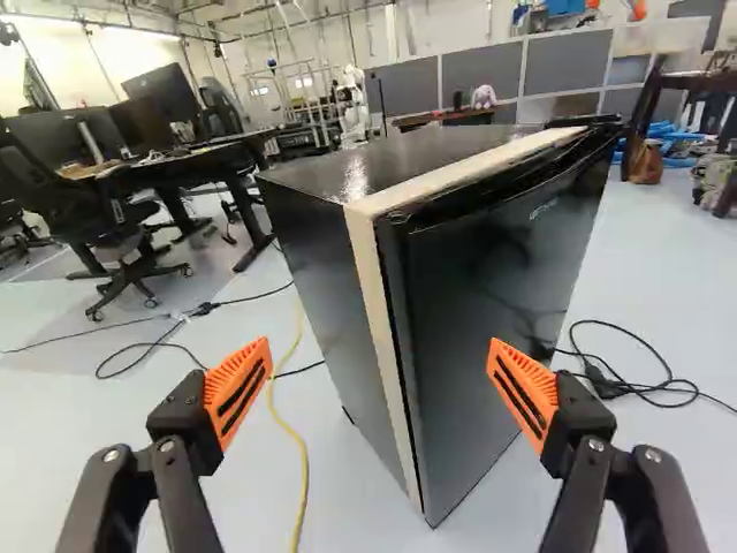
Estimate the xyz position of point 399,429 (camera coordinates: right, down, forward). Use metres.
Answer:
(0.033, 0.251, 0.492)

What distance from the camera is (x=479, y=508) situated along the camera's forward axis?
678 millimetres

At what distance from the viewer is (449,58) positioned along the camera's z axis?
2.798 metres

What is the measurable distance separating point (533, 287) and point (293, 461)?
833 mm

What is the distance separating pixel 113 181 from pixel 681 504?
207.3cm

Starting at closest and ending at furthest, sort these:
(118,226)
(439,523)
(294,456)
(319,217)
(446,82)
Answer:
(319,217) → (439,523) → (294,456) → (118,226) → (446,82)

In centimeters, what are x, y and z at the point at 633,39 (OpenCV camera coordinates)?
(252.5, -249.7, 258.0)

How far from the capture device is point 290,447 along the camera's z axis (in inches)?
34.18

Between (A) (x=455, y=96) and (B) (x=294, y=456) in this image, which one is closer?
(B) (x=294, y=456)

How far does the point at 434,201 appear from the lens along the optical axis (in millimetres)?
257

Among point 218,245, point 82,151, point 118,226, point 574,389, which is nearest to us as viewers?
point 574,389

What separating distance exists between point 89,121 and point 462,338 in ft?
8.777

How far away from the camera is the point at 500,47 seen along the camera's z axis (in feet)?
8.985

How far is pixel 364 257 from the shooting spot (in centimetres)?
29.4

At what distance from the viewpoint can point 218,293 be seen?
174.3 centimetres

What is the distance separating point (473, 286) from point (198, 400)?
0.287m

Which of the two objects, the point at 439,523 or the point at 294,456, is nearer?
the point at 439,523

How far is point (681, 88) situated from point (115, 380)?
155.78 inches

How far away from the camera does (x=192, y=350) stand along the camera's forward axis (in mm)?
1318

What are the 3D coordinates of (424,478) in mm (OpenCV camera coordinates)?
(81, 351, 508)

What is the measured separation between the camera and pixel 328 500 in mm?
736

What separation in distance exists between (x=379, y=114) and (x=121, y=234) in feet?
8.384
